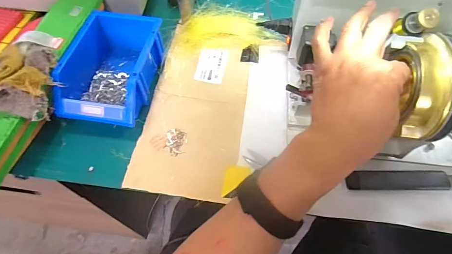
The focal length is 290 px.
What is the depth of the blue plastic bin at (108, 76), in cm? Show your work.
Edges: (108, 12), (108, 124)
Real size ~ 17.6 cm
Apparent size = 124 - 12 = 112 px
Depth = focal length * real size / apparent size = 290 * 17.6 / 112 = 45.6 cm
